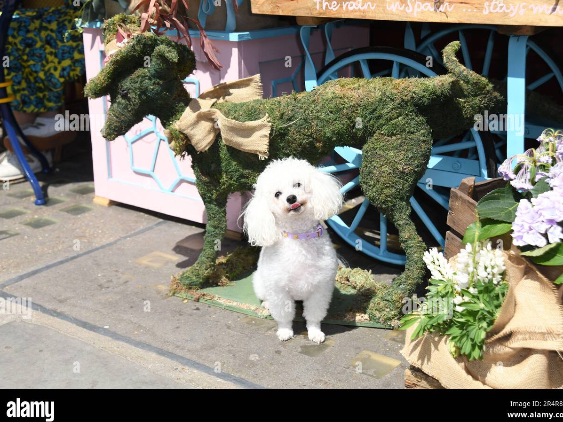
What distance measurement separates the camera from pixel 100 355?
11.0 ft

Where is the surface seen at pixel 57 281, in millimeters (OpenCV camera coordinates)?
(-1522, 480, 4206)

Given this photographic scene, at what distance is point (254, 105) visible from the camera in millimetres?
3582

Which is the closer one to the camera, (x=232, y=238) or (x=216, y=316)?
(x=216, y=316)

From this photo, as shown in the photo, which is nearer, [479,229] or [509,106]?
[479,229]

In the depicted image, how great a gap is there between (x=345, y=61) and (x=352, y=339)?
1.84m

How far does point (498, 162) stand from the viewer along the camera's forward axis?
164 inches

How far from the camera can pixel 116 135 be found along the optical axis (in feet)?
12.4

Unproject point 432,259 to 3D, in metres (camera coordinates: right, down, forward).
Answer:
(0.67, 0.22, 2.75)

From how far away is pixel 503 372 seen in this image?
2.53 meters

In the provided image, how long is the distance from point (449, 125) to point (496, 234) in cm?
105

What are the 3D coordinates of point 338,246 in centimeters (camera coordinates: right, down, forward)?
(43, 27, 470)

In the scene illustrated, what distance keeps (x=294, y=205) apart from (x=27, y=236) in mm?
2778

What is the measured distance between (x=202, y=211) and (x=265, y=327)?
1.52 m

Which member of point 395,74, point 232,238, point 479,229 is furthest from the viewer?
point 232,238

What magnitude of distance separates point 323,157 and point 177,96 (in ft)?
3.17

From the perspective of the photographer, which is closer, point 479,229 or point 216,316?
point 479,229

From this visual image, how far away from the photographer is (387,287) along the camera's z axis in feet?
11.8

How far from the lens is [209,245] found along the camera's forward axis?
3.90 m

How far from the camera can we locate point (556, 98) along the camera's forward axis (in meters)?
4.52

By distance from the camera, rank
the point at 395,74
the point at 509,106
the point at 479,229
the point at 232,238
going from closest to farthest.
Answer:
the point at 479,229 → the point at 509,106 → the point at 395,74 → the point at 232,238

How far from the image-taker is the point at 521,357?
8.22 ft

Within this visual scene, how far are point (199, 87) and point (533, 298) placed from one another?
285 centimetres
